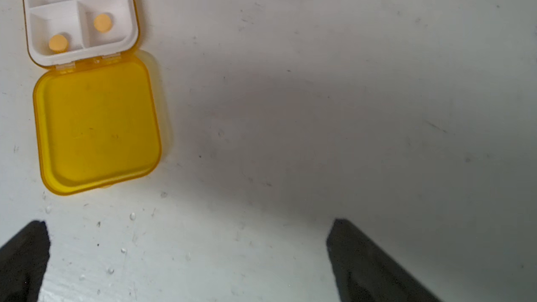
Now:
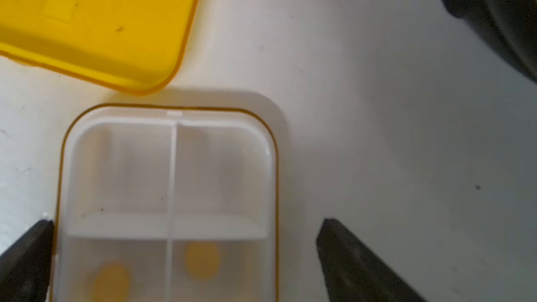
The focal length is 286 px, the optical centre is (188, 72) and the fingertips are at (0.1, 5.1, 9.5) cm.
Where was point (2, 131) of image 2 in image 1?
out of view
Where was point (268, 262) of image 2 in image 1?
[128, 2]
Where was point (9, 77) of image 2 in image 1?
out of view
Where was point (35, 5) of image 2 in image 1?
out of view
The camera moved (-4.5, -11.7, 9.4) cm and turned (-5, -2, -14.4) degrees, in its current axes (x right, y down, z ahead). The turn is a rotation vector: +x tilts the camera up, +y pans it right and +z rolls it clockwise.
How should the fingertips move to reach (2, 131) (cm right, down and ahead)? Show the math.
In image 1: out of view, so can't triangulate
Depth by eye ≈ 10.1 cm
Right of the camera = (x - centre x) * depth / focal length = (2 - 188) * 10.1 / 286 = -6.6 cm
Down from the camera = (y - centre y) * depth / focal length = (131 - 72) * 10.1 / 286 = 2.1 cm
From the fingertips = (right, down, depth) - fingertips = (-6.6, 2.1, 10.1) - (0.1, 5.1, 9.5) = (-6.7, -3.0, 0.6) cm
If I closed now, would that point be between the fingertips? no
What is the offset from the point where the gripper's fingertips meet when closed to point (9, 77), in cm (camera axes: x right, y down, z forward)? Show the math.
In image 1: out of view, so can't triangulate
Depth by eye ≈ 10.3 cm
Right of the camera = (x - centre x) * depth / focal length = (9 - 188) * 10.3 / 286 = -6.4 cm
Down from the camera = (y - centre y) * depth / focal length = (77 - 72) * 10.3 / 286 = 0.2 cm
From the fingertips = (right, down, depth) - fingertips = (-6.4, 0.2, 10.3) - (0.1, 5.1, 9.5) = (-6.5, -4.9, 0.8) cm
If I closed now, would that point be between the fingertips? no
